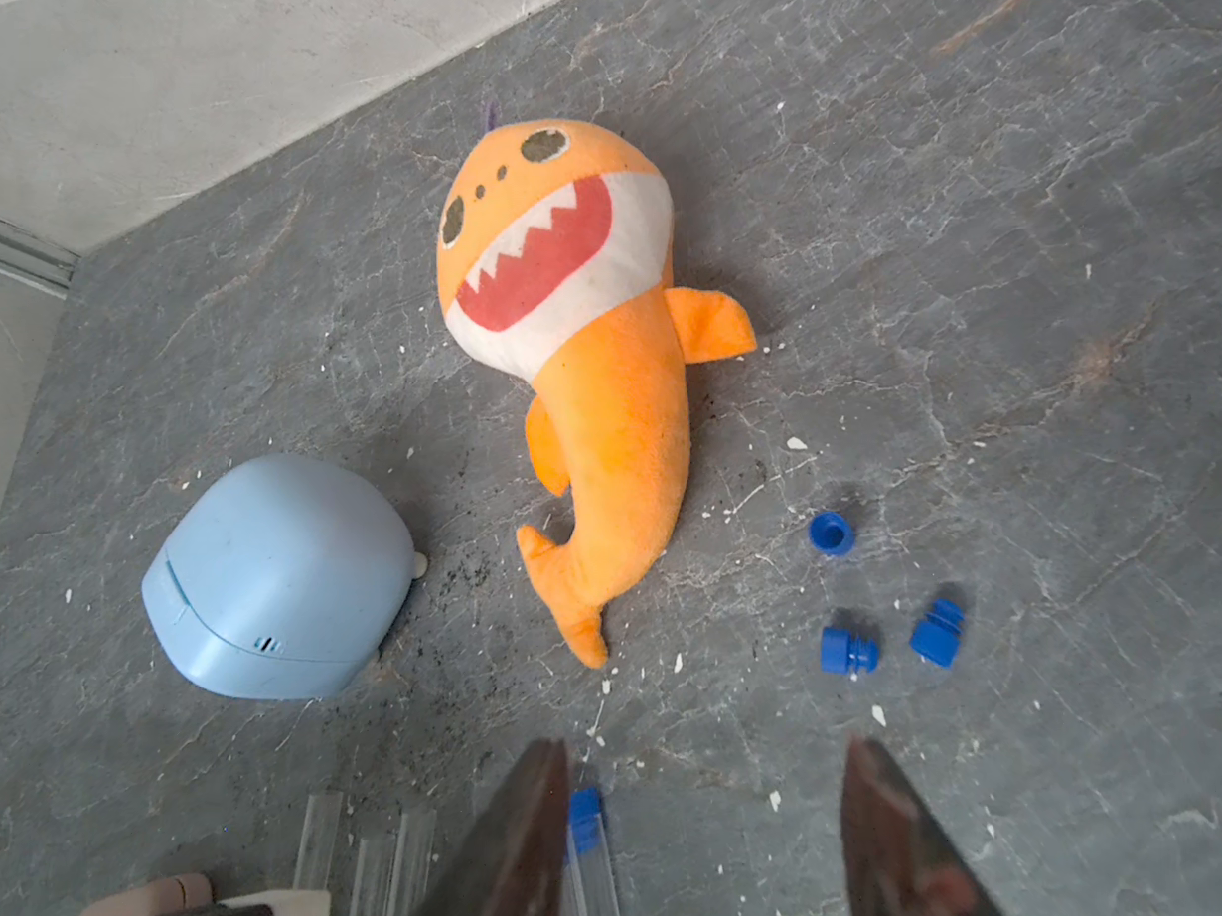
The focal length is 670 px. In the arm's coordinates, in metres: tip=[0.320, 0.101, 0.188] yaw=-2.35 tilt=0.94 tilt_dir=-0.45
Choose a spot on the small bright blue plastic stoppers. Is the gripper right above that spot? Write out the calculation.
Small bright blue plastic stoppers: at (846, 650)
Where the gripper would land: (906, 724)
Offset right in the image ≈ -0.017 m
Offset up in the image ≈ 0.024 m
Image right, in the arm's axes = (cos(yaw), sin(yaw)) = (cos(-2.35), sin(-2.35)) = (-0.703, -0.711)
Image up, in the arm's axes = (-sin(yaw), cos(yaw)) = (0.711, -0.703)
Move = offset right · image right + offset up · image up = -0.017 · (-0.703, -0.711) + 0.024 · (0.711, -0.703) = (0.029, -0.005) m
Target = tip + move = (0.320, 0.101) + (0.029, -0.005) = (0.349, 0.096) m
Distance to move = √(0.029² + (-0.005)²) = 0.029 m
Lined up (within 0.02 m)? 0.029 ≥ 0.02, so no
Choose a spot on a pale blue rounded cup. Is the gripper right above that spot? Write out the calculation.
Pale blue rounded cup: at (276, 574)
Where the gripper would land: (906, 724)
Offset right in the image ≈ -0.244 m
Offset up in the image ≈ 0.052 m
Image right, in the arm's axes = (cos(yaw), sin(yaw)) = (cos(-2.35), sin(-2.35)) = (-0.703, -0.711)
Image up, in the arm's axes = (-sin(yaw), cos(yaw)) = (0.711, -0.703)
Move = offset right · image right + offset up · image up = -0.244 · (-0.703, -0.711) + 0.052 · (0.711, -0.703) = (0.209, 0.137) m
Target = tip + move = (0.320, 0.101) + (0.209, 0.137) = (0.529, 0.238) m
Distance to move = √(0.209² + 0.137²) = 0.250 m
Lined up (within 0.02 m)? 0.250 ≥ 0.02, so no
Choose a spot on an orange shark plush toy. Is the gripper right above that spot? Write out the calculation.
Orange shark plush toy: at (607, 410)
Where the gripper would land: (906, 724)
Offset right in the image ≈ -0.098 m
Offset up in the image ≈ 0.107 m
Image right, in the arm's axes = (cos(yaw), sin(yaw)) = (cos(-2.35), sin(-2.35)) = (-0.703, -0.711)
Image up, in the arm's axes = (-sin(yaw), cos(yaw)) = (0.711, -0.703)
Move = offset right · image right + offset up · image up = -0.098 · (-0.703, -0.711) + 0.107 · (0.711, -0.703) = (0.145, -0.006) m
Target = tip + move = (0.320, 0.101) + (0.145, -0.006) = (0.465, 0.095) m
Distance to move = √(0.145² + (-0.006)²) = 0.145 m
Lined up (within 0.02 m)? 0.145 ≥ 0.02, so no
